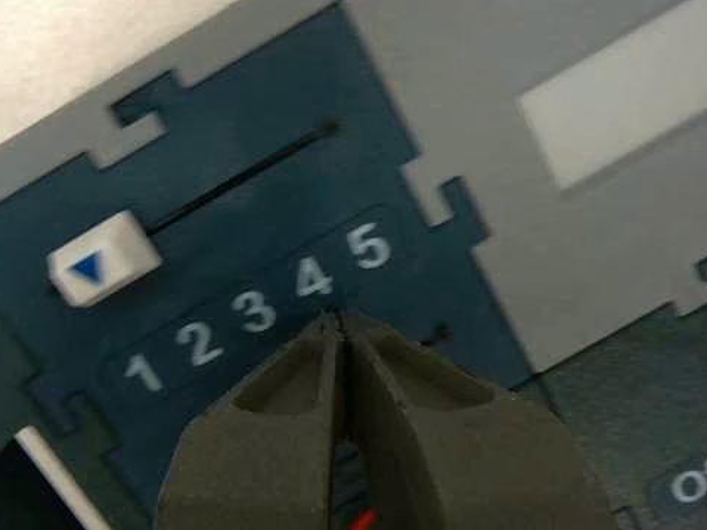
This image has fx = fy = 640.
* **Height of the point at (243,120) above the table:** 87 millimeters.
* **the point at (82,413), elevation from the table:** 87 millimeters.
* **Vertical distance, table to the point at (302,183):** 87 millimeters.
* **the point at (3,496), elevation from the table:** 81 millimeters.
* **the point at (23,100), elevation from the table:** 0 millimeters.
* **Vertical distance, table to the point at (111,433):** 87 millimeters.
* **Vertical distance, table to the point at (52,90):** 0 millimeters.
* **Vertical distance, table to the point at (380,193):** 87 millimeters.
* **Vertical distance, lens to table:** 227 millimeters.
